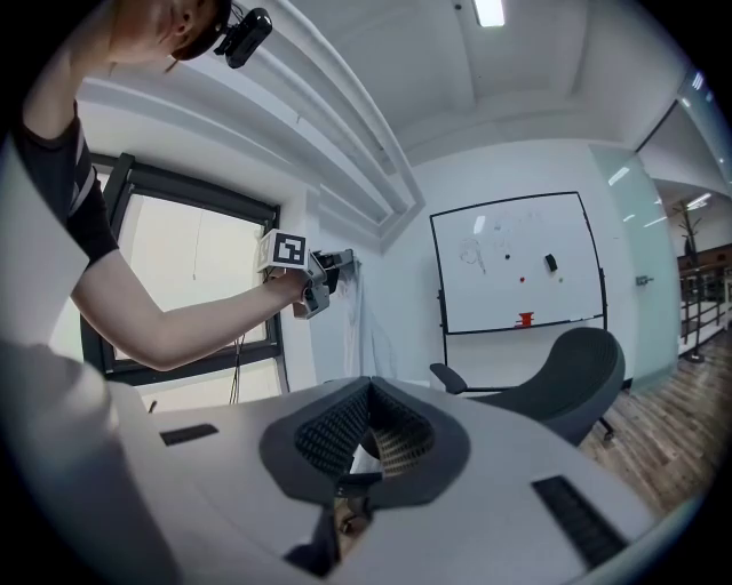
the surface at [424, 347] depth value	146cm
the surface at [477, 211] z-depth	104cm
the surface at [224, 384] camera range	64cm
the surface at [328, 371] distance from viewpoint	85cm
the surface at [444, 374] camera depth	73cm
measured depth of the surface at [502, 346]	114cm
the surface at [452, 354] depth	134cm
